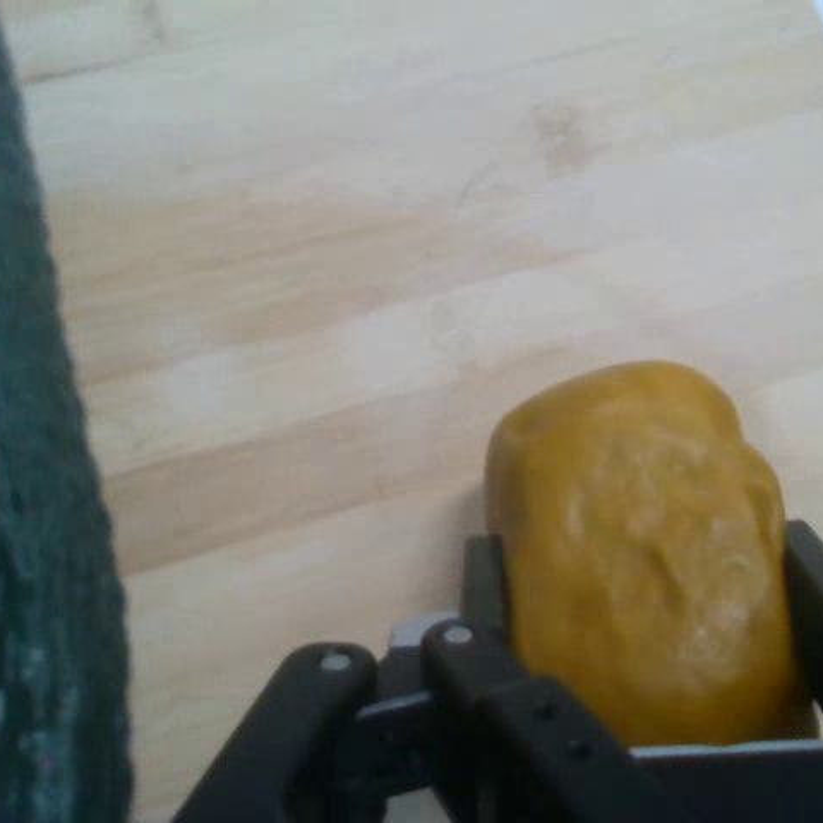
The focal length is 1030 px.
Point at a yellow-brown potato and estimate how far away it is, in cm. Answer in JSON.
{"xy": [636, 510], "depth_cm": 16.0}
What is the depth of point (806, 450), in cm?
23.4
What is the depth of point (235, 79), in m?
0.27
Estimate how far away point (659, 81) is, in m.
0.28
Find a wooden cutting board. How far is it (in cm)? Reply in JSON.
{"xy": [350, 223], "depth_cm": 25.5}
